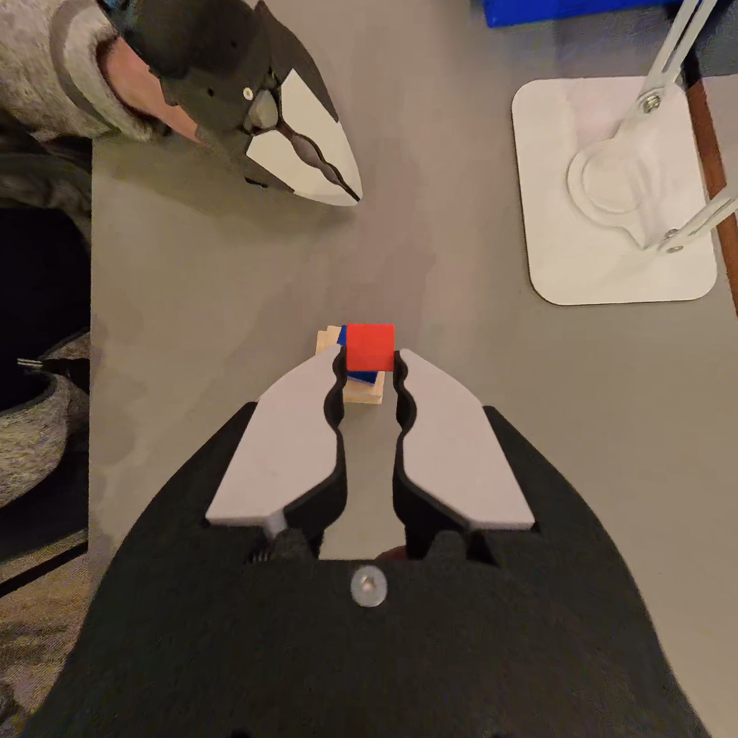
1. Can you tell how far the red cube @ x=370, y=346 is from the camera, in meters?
Approximately 0.130 m.
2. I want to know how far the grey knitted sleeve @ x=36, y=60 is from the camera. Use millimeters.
Estimated at 232 mm.
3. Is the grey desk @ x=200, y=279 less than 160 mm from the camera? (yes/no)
No.
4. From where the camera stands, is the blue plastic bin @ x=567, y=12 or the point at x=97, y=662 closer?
The point at x=97, y=662 is the nearer one.
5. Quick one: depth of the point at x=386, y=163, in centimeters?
About 29.8 cm from the camera.
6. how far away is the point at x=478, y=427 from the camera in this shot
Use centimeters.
8.7 cm, roughly.
